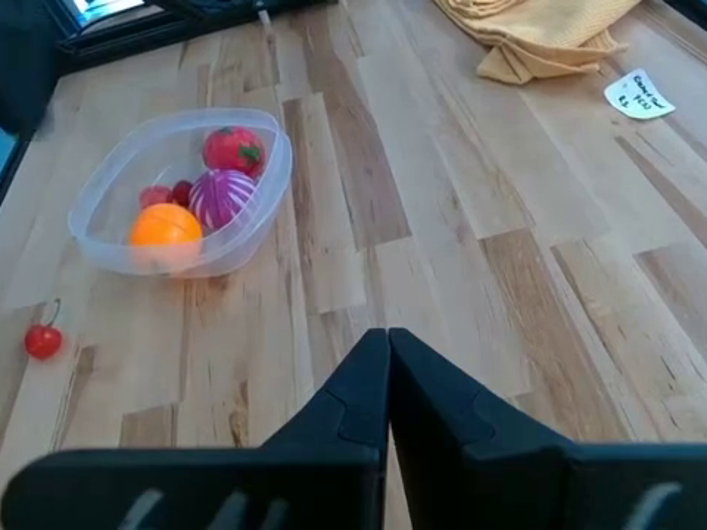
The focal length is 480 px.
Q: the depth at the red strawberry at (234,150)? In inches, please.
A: ~15.4 in.
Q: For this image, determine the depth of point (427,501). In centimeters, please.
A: ~7.3 cm.
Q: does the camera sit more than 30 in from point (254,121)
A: No.
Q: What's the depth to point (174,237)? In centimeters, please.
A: ~34.7 cm.
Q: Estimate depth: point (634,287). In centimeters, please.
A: ~30.4 cm.
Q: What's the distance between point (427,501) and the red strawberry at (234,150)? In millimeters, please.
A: ~361 mm.
